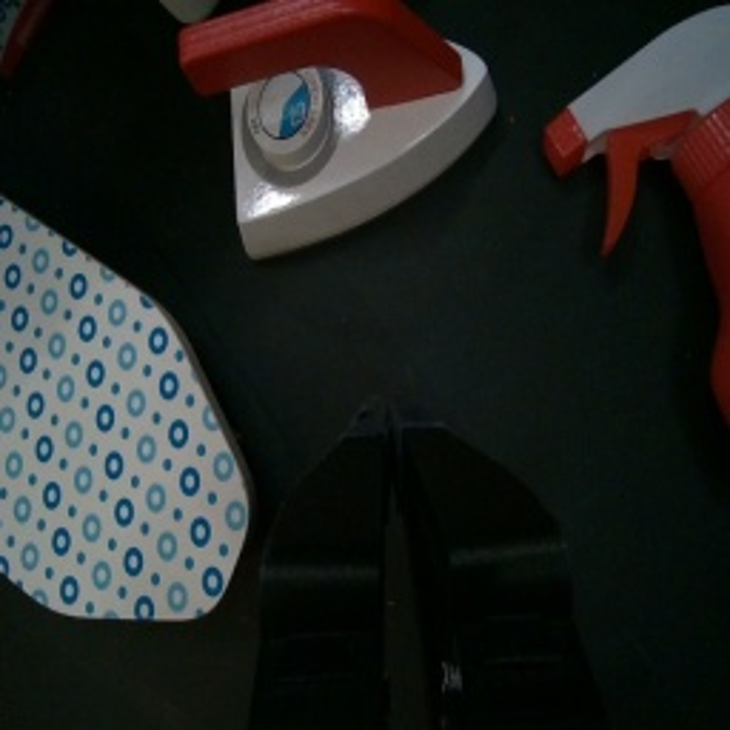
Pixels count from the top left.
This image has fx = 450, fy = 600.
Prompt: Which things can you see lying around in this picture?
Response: A toy iron, a spray bottle, a patterned board, and partly visible items at the top left

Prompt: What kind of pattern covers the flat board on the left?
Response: Blue rings and small dots on white

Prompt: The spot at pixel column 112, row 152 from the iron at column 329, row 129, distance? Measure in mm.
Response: 143 mm.

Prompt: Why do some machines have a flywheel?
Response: A flywheel stores rotational energy and helps keep the machine's speed steady.

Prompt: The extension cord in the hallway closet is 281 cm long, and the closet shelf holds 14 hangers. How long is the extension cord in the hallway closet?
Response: The extension cord is 281 cm long.

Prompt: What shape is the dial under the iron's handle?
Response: The dial is round.

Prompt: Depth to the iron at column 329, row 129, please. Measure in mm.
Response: 199 mm.

